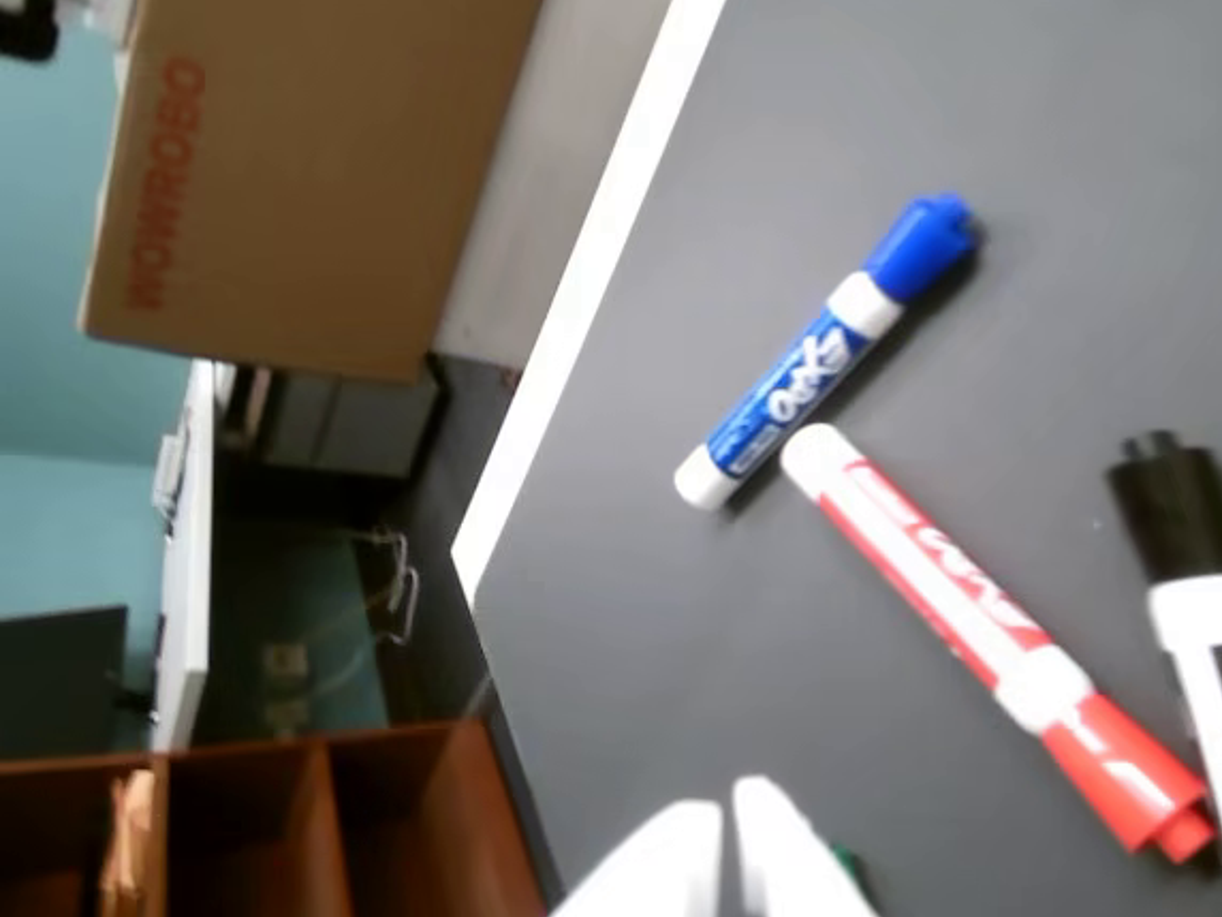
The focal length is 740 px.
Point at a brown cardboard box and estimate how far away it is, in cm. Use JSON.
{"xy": [325, 56], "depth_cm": 52.1}
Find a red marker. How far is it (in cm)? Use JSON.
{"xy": [1146, 796], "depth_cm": 12.6}
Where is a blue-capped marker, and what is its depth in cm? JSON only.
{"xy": [928, 238], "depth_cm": 18.4}
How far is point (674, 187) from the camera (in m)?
0.313
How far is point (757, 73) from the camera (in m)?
0.274
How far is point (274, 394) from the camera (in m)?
2.508
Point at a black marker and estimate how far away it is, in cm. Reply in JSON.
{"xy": [1212, 623], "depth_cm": 12.3}
